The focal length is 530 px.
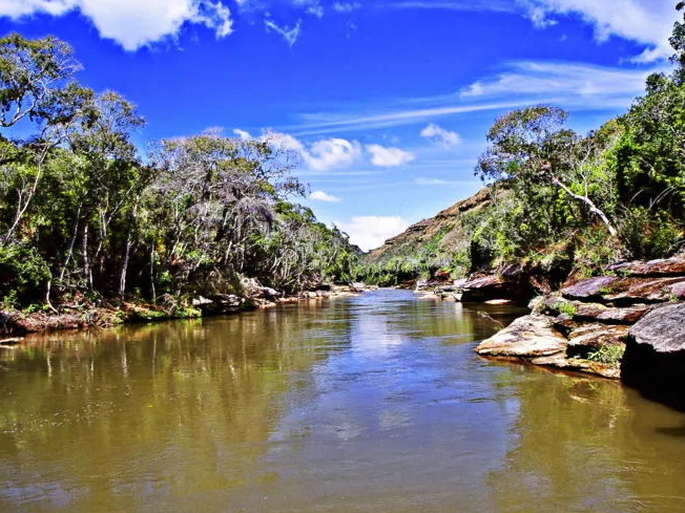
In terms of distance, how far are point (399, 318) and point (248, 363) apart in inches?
641

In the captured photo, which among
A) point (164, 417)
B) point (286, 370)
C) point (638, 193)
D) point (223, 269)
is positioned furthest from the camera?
point (223, 269)

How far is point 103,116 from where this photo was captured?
82.5ft

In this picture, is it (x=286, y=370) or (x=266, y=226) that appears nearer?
(x=286, y=370)

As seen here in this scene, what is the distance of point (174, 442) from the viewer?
27.6ft

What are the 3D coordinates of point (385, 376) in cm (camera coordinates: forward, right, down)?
(1360, 109, 306)

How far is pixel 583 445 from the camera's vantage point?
7.85 metres

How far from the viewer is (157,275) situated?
33.1m

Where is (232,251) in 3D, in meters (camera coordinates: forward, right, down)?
(45.47, -9.23, -0.44)

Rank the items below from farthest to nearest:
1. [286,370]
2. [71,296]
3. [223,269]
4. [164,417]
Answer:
[223,269] → [71,296] → [286,370] → [164,417]

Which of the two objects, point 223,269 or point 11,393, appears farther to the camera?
point 223,269

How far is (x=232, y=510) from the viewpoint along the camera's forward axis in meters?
6.04

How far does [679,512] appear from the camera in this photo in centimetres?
559

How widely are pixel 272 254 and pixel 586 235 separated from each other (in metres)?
35.7

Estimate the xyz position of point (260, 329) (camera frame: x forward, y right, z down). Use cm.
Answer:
(2570, -392, 352)

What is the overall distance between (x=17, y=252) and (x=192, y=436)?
18.7 meters

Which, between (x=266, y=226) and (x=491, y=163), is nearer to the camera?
(x=491, y=163)

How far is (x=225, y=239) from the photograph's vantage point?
141 ft

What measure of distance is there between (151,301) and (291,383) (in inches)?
842

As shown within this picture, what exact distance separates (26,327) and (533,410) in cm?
2117

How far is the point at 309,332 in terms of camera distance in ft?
81.5

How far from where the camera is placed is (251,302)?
4335 centimetres

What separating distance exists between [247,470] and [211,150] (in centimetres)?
3064
